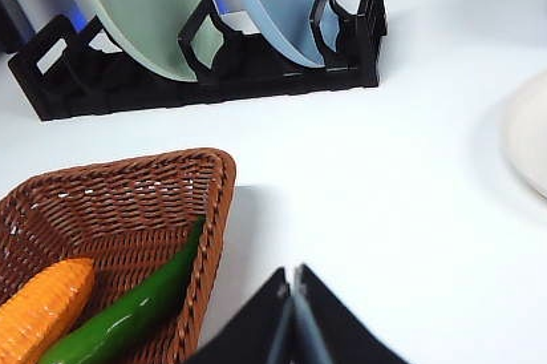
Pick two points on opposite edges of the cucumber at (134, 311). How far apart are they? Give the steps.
Actual size: about 2.9 cm
Edges: (122, 297), (152, 331)
Apparent size = sqrt((152 - 122)^2 + (331 - 297)^2) = 45 px
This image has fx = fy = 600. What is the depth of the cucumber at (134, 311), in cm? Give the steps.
Depth = focal length * actual size / apparent size = 600 * 2.9 / 45 = 38.7 cm
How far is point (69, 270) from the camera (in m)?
0.419
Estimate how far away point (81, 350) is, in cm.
36.8
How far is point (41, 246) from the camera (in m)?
0.487
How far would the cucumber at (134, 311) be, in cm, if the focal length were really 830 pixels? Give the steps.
Depth = focal length * actual size / apparent size = 830 * 2.9 / 45 = 53.5 cm
